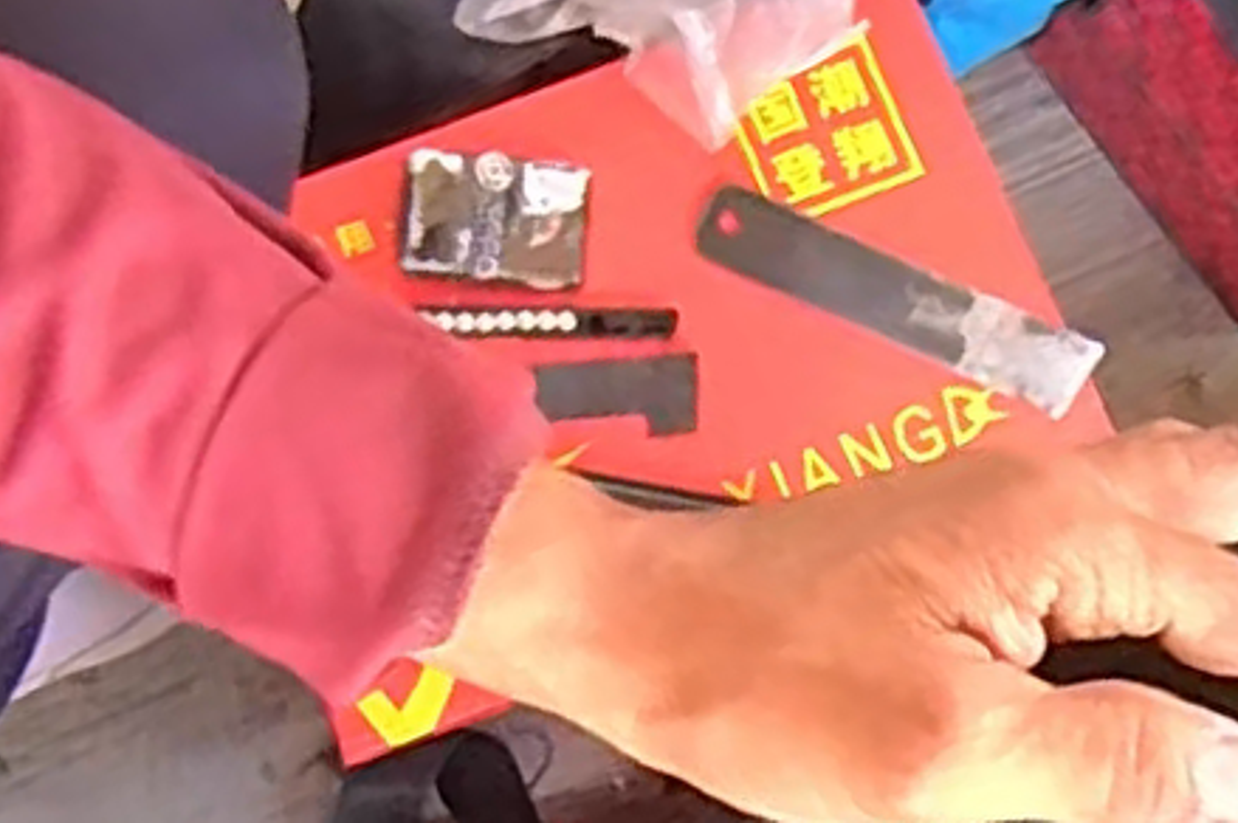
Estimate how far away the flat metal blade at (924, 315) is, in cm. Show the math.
Endpoints: (700, 215), (1086, 382)
True size ≈ 15.7 cm
Apparent size = √((1086 − 700)² + (382 − 215)²) = 421 px
Focal length ≈ 1610 px
Distance from the camera = focal length × true size / apparent size = 1610 × 15.7 / 421 = 60.0 cm
